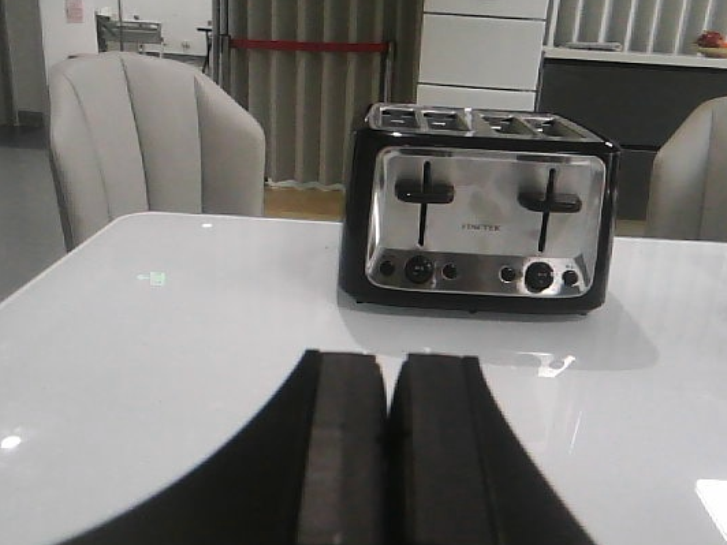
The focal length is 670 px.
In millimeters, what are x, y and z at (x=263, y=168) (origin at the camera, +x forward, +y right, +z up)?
(1655, -247, 256)

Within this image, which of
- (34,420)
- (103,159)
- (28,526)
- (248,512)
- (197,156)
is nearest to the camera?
(248,512)

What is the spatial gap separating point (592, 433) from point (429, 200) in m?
0.243

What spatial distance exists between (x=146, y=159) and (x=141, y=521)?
1604mm

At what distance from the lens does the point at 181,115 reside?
158.0 cm

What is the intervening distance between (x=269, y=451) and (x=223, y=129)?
159.2cm

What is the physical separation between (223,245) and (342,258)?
8.73 inches

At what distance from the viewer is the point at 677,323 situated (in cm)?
65.4

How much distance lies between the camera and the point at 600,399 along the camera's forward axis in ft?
1.682

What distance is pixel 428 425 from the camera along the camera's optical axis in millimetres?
94

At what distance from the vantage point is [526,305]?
635 mm

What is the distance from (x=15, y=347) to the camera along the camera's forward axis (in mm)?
557

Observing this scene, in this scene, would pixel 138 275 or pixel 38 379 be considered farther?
pixel 138 275

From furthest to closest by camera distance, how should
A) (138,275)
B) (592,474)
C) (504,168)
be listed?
(138,275), (504,168), (592,474)

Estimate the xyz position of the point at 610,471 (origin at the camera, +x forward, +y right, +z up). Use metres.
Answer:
(0.429, 0.158, -0.127)

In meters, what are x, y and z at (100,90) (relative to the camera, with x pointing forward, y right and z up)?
(1.468, -0.566, 0.393)

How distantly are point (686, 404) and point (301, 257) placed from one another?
0.439 meters

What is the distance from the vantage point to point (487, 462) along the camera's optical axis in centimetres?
8.7

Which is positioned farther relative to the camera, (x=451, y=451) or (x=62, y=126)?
(x=62, y=126)

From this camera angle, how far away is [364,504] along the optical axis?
0.081 metres

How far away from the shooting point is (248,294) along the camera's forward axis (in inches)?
26.78

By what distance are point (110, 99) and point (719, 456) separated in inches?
55.16

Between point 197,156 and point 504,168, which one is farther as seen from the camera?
point 197,156
